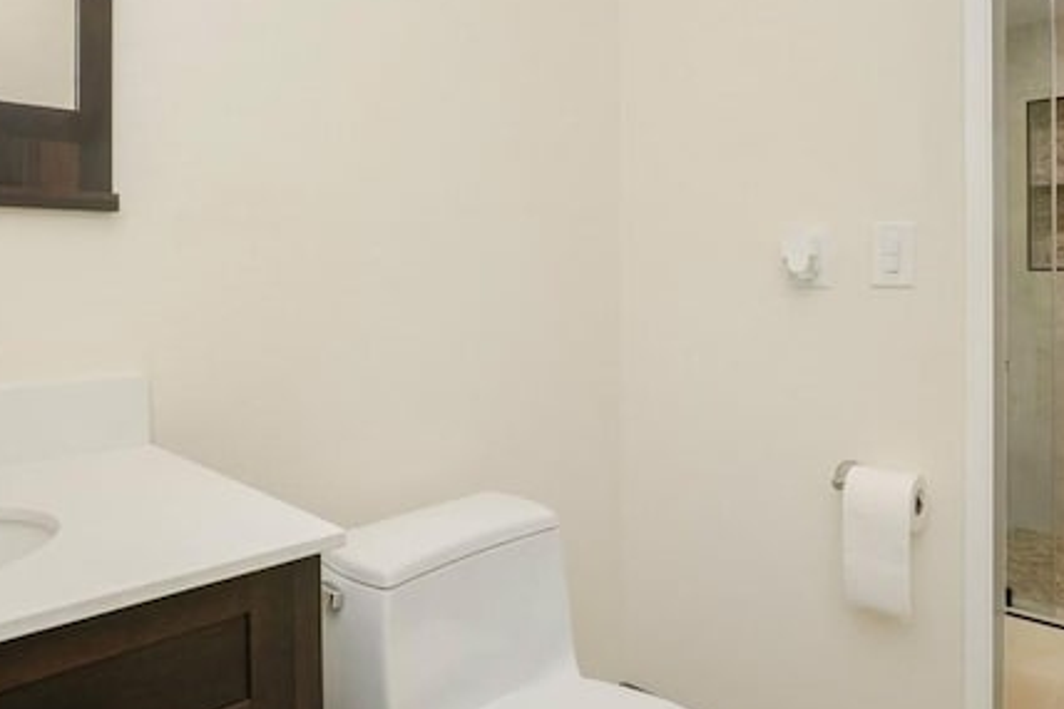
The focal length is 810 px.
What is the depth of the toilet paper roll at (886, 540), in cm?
155.2
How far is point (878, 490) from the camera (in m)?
1.64
